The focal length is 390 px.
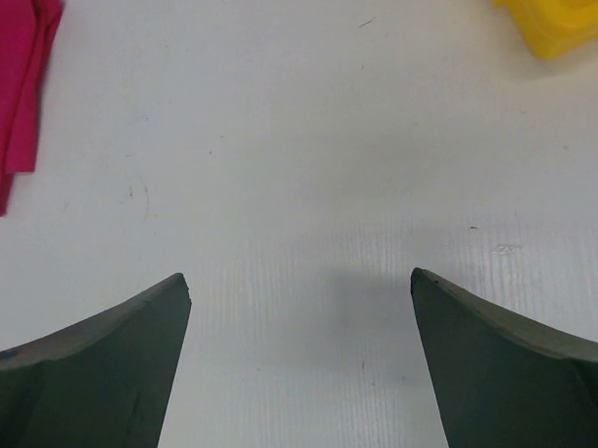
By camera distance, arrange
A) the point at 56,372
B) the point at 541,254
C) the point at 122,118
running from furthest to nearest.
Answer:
the point at 122,118 → the point at 541,254 → the point at 56,372

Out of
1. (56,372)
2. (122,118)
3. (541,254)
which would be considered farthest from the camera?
(122,118)

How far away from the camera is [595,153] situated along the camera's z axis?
24.0cm

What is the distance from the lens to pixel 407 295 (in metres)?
0.263

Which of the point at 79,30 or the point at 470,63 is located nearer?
the point at 470,63

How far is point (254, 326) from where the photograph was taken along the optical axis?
0.974 ft

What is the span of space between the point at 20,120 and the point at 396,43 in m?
0.370

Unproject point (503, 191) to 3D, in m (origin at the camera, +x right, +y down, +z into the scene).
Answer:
(0.136, -0.022, 0.253)

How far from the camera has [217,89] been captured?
1.120 ft

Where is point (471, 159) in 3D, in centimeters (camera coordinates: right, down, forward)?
(11.8, -4.5, 26.3)

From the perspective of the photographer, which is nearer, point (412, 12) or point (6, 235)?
point (412, 12)

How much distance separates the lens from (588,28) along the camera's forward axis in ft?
0.654

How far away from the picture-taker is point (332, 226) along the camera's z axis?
0.942ft

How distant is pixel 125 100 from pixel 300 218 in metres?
0.219

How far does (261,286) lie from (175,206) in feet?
0.348

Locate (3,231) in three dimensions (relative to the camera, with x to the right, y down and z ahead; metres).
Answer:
(-0.308, 0.008, 0.399)

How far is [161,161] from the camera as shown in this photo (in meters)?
0.346

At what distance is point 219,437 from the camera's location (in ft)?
0.960

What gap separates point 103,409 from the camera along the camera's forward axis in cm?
8.4

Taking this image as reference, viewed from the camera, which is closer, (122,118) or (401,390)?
(401,390)

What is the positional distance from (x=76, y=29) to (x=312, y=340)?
405 mm

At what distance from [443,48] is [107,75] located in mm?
317

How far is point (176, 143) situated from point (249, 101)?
7.6 centimetres
